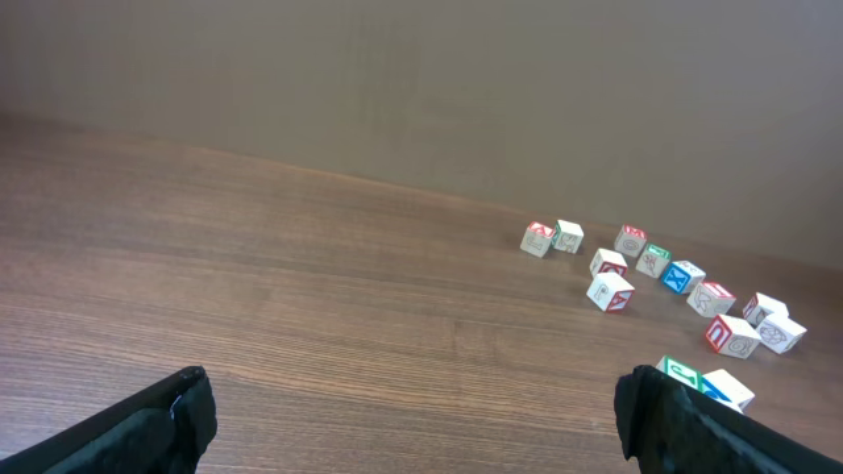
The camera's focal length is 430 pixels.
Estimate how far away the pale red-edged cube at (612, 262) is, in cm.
46.9
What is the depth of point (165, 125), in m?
0.58
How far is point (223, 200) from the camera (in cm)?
48.0
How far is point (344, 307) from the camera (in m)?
0.37
